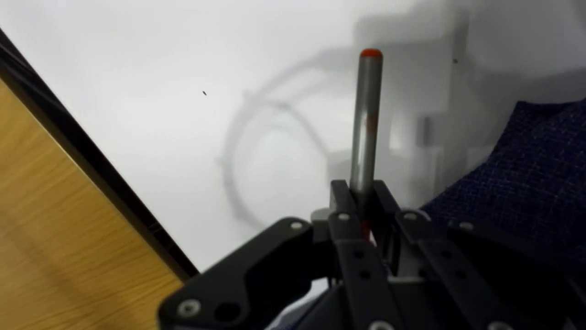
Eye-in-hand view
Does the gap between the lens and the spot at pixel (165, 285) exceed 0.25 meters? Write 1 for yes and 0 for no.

1

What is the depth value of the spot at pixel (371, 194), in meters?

approx. 0.159 meters

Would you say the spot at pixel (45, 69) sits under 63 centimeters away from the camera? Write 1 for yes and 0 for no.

1

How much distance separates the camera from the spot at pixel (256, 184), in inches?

approx. 10.6 inches

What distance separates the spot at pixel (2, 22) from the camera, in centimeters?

approx. 25.5 centimeters

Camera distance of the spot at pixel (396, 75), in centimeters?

approx. 21.1 centimeters

